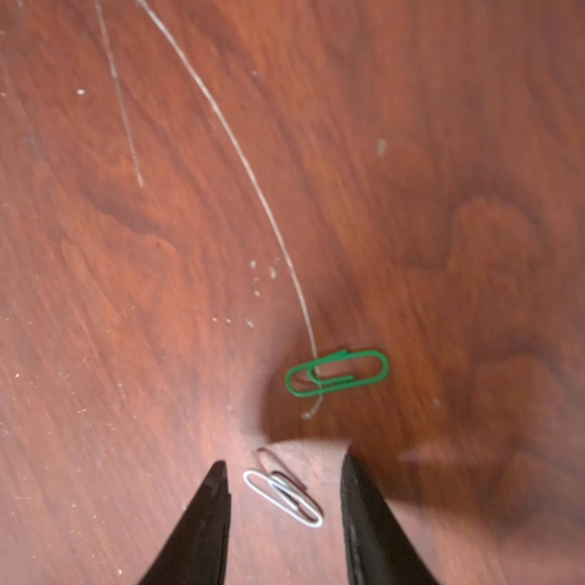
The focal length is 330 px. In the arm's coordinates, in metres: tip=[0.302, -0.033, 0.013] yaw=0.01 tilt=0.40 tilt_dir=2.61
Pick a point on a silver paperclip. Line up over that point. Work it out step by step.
Silver paperclip: pixel (282, 496)
Going straight down, the gripper lands at: (298, 465)
Offset right in the picture: about -0.005 m
Offset up in the picture: about -0.012 m
Picture right, in the arm's axes = (cos(yaw), sin(yaw)) = (cos(0.01), sin(0.01)) = (1.000, 0.010)
Picture up, in the arm's axes = (-sin(yaw), cos(yaw)) = (-0.010, 1.000)
Move = offset right * picture right + offset up * picture up = -0.005 * (1.000, 0.010) + (-0.012) * (-0.010, 1.000) = (-0.005, -0.012) m
New position = tip + move = (0.302, -0.033) + (-0.005, -0.012) = (0.297, -0.045) m
Length of the move = sqrt((-0.005)^2 + (-0.012)^2) = 0.013 m
Lined up to begin with (within 0.02 m)? 0.013 < 0.02, so yes
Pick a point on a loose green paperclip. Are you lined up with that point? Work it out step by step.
Loose green paperclip: pixel (337, 372)
Going straight down, the gripper lands at: (298, 465)
Offset right in the picture: about 0.011 m
Offset up in the picture: about 0.032 m
Picture right, in the arm's axes = (cos(yaw), sin(yaw)) = (cos(0.01), sin(0.01)) = (1.000, 0.010)
Picture up, in the arm's axes = (-sin(yaw), cos(yaw)) = (-0.010, 1.000)
Move = offset right * picture right + offset up * picture up = 0.011 * (1.000, 0.010) + 0.032 * (-0.010, 1.000) = (0.011, 0.032) m
New position = tip + move = (0.302, -0.033) + (0.011, 0.032) = (0.313, -0.001) m
Length of the move = sqrt(0.011^2 + 0.032^2) = 0.034 m
Lined up (within 0.02 m)? 0.034 >= 0.02, so no
